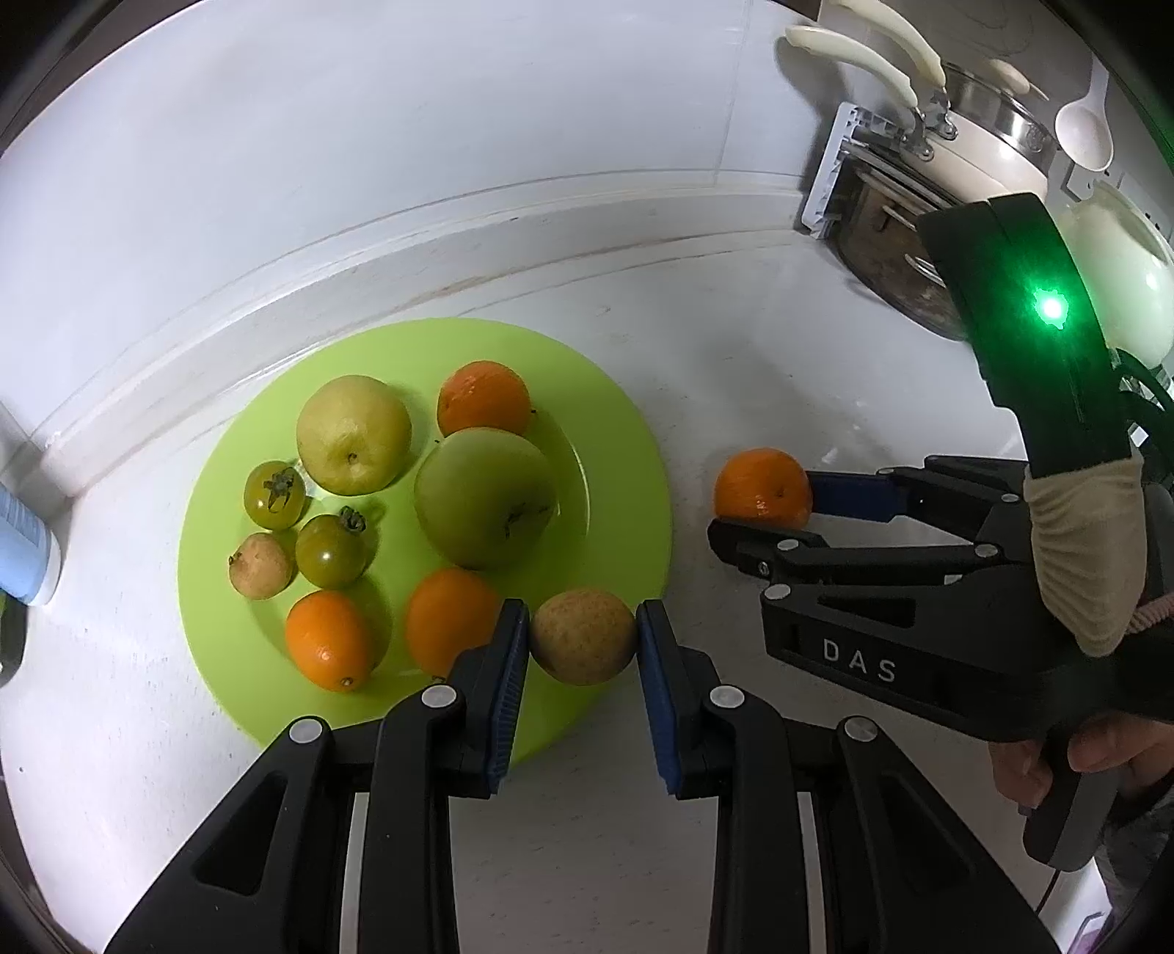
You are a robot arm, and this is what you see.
Provide the 3D position vector of the green apple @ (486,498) in the camera's frame, axes x forward, y left, z up, in cm.
Answer:
(13.9, 3.0, 0.0)
